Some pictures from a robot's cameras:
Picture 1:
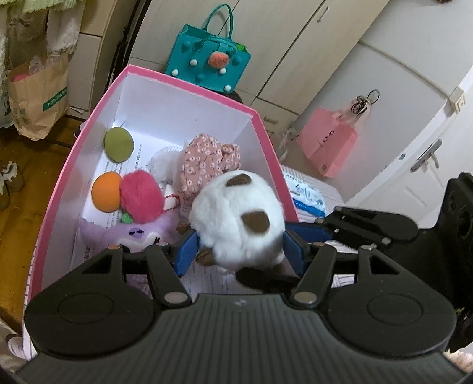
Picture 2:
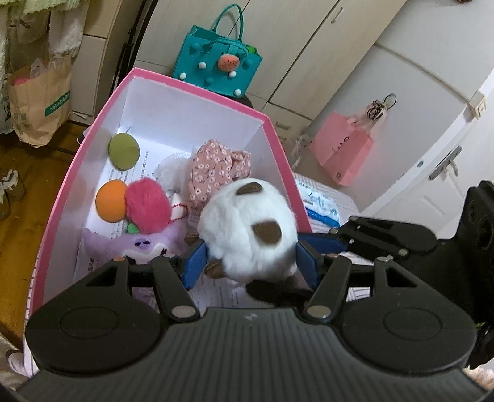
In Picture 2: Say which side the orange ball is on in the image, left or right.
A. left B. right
A
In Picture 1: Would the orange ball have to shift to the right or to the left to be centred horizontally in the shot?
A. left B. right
B
